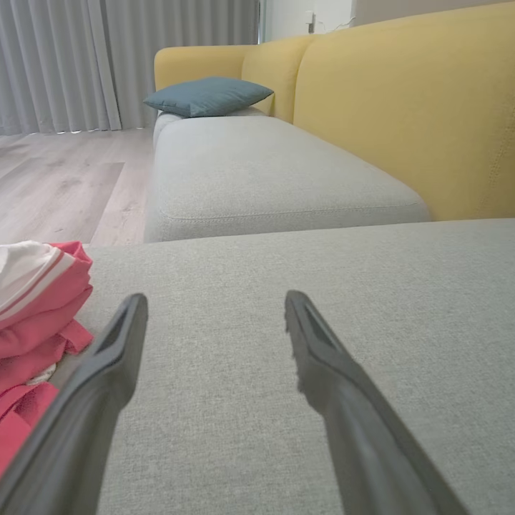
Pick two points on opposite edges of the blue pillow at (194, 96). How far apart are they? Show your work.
Real size ≈ 64.8 cm
Endpoints: (144, 99), (271, 93)
Size in pixels = √((271 − 144)² + (99 − 93)²) = 127 px
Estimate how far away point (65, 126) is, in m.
3.472
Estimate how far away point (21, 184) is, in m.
1.978
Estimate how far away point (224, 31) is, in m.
3.240
